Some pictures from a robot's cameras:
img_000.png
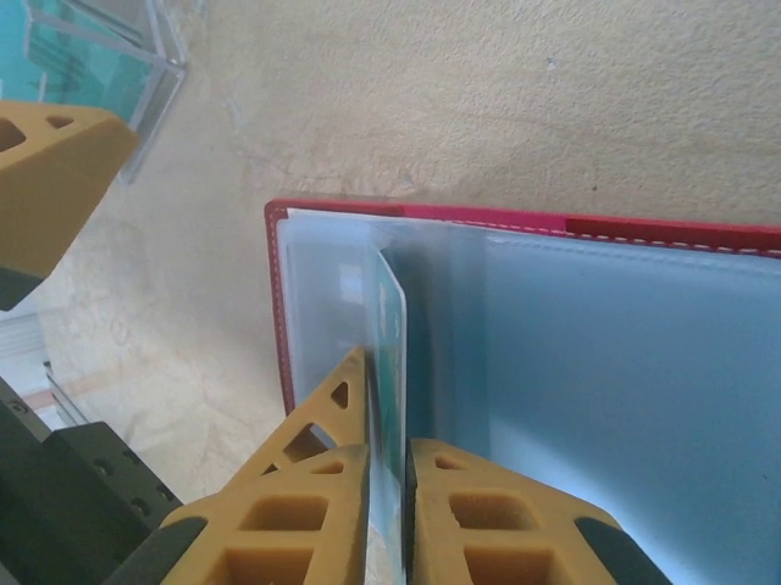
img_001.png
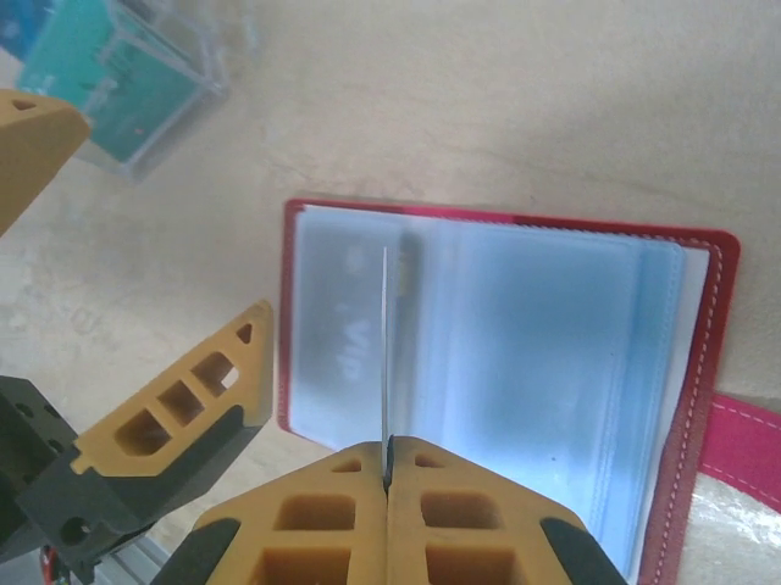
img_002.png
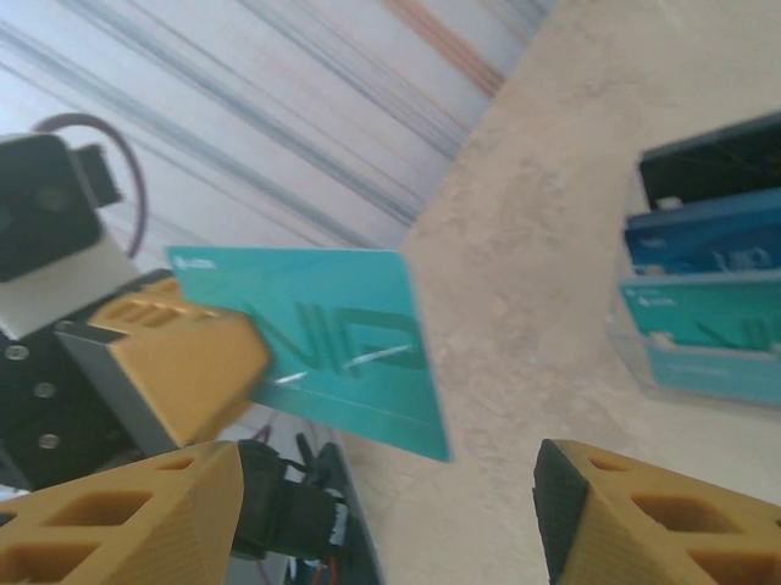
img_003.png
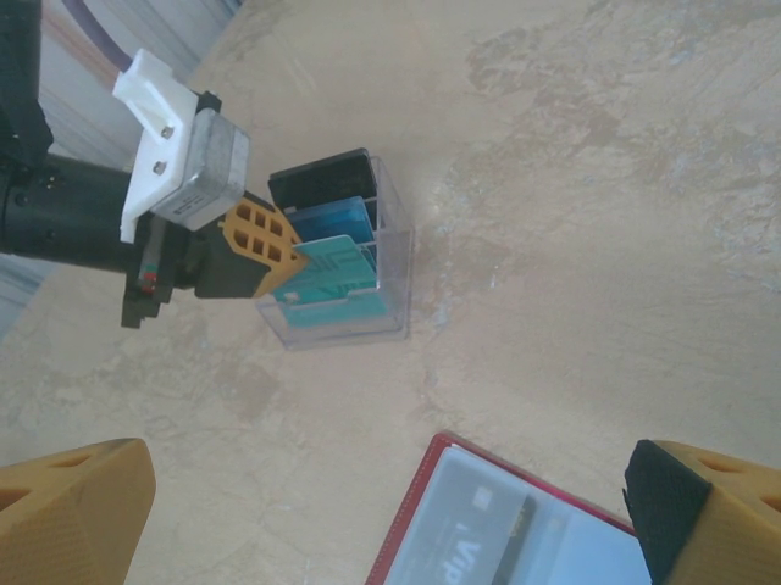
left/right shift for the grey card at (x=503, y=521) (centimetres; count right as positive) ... 6.0
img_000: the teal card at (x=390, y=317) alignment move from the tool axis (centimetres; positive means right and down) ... 0.0, -1.9
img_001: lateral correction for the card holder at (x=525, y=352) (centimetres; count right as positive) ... 4.1
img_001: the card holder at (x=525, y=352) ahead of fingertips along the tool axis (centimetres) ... 5.4
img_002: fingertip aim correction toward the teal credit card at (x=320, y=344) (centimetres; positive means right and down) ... -1.7, -0.8
